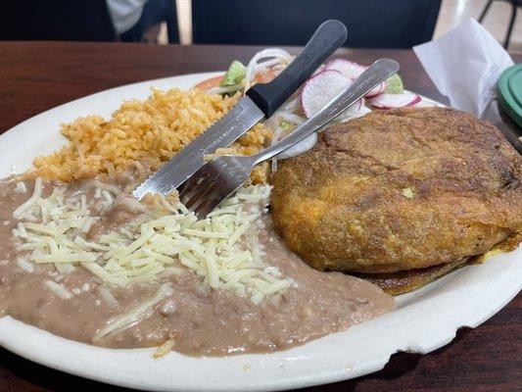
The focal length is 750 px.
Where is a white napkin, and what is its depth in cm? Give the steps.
Position in the image: (466, 68)
Opposite edges: (446, 33), (498, 120)
Size in the image = √((498 - 446)² + (120 - 33)²) = 101 px
True size ≈ 7.9 cm
Distance = focal length × true size / size in the image = 750 × 7.9 / 101 = 58.7 cm
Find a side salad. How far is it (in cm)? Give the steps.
Position in the image: (308, 91)
Opposite edges: (199, 83), (428, 105)
Size in the image = √((428 - 199)² + (105 - 83)²) = 230 px
True size ≈ 16.1 cm
Distance = focal length × true size / size in the image = 750 × 16.1 / 230 = 52.5 cm
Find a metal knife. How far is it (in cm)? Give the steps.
Position in the image: (247, 112)
Opposite edges: (137, 198), (345, 27)
Size in the image = √((345 - 137)² + (198 - 27)²) = 269 px
True size ≈ 17.1 cm
Distance = focal length × true size / size in the image = 750 × 17.1 / 269 = 47.7 cm
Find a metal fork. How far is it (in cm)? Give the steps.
Position in the image: (242, 167)
Opposite edges: (185, 204), (397, 63)
Size in the image = √((397 - 185)² + (204 - 63)²) = 255 px
True size ≈ 14.7 cm
Distance = focal length × true size / size in the image = 750 × 14.7 / 255 = 43.2 cm
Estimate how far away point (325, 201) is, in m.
0.41
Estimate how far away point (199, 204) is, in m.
0.43
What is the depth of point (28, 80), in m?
0.59
